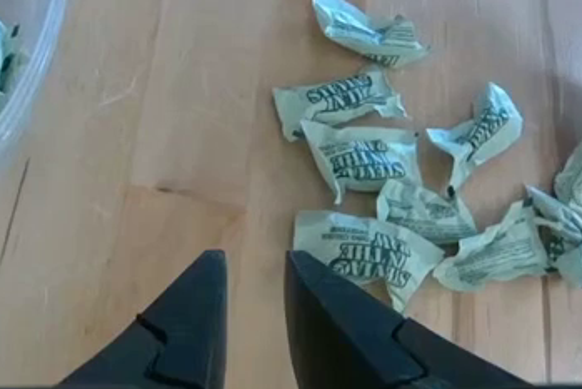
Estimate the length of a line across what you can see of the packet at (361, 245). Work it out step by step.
Actual size ≈ 4.8 cm
Opposite edges: (305, 212), (421, 281)
Size in the image = √((421 - 305)² + (281 - 212)²) = 135 px
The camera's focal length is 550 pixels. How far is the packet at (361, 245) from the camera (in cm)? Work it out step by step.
Distance = focal length × actual size / size in the image = 550 × 4.8 / 135 = 19.6 cm
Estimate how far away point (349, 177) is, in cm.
20.3
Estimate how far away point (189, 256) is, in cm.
18.8
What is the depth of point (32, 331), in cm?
16.9
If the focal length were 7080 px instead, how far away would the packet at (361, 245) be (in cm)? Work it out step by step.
Distance = focal length × actual size / size in the image = 7080 × 4.8 / 135 = 251.7 cm
